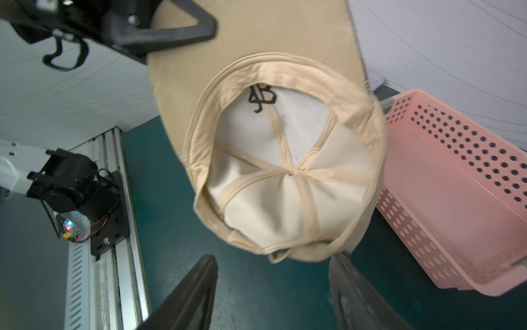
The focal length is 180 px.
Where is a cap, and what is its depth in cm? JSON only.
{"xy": [273, 121], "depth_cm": 20.7}
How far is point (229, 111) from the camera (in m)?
0.199
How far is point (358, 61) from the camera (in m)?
0.147
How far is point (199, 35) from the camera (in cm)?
17.0
